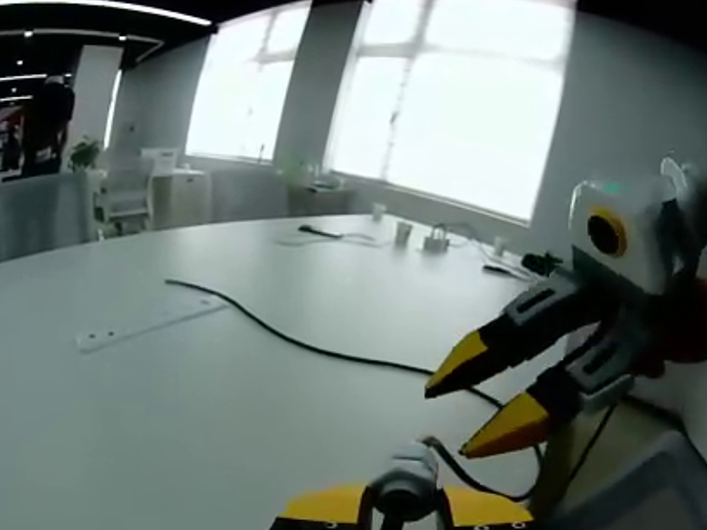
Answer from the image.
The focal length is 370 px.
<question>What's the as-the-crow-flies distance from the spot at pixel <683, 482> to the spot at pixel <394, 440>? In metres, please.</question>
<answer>Estimated: 0.31 m.</answer>
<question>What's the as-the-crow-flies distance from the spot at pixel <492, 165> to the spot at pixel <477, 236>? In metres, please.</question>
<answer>Estimated: 0.54 m.</answer>
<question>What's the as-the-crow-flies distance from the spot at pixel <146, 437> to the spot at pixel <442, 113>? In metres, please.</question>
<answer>Estimated: 2.80 m.</answer>
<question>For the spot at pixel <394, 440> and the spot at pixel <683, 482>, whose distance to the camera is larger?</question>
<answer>The farther one is the spot at pixel <394, 440>.</answer>
